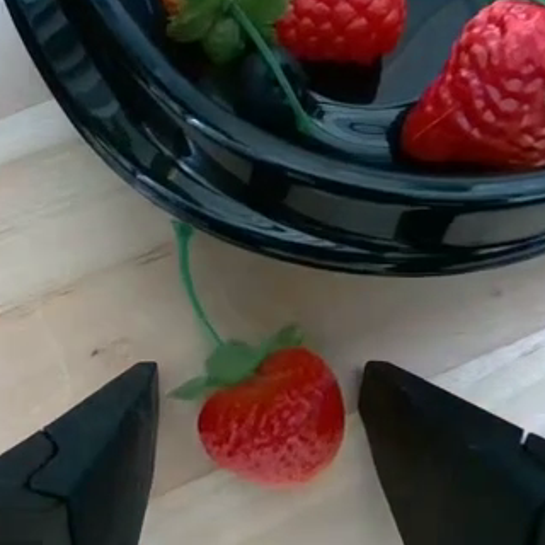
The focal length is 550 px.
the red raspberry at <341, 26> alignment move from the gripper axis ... Right: 2.0 centimeters, up: 6.8 centimeters
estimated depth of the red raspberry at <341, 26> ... 11.5 centimeters
